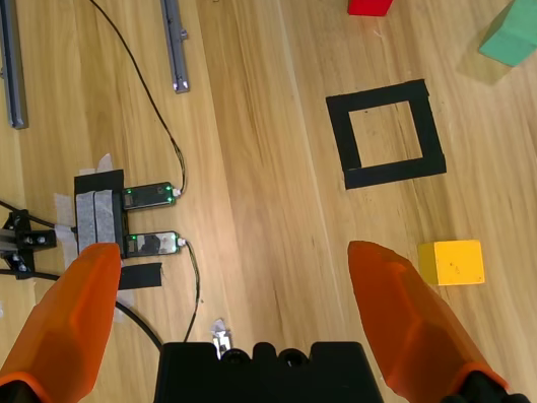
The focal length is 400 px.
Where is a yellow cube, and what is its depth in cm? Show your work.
Position in the image: (448, 261)
Opposite edges: (450, 240), (452, 284)
Size in pixels = √((452 - 450)² + (284 - 240)²) = 44 px
True size ≈ 3.9 cm
Distance from the camera = focal length · true size / size in pixels = 400 · 3.9 / 44 = 35.5 cm
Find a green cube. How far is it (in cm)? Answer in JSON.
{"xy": [516, 35], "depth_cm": 37.0}
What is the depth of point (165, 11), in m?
0.436
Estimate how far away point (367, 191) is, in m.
0.406
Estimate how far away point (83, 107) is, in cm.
44.6
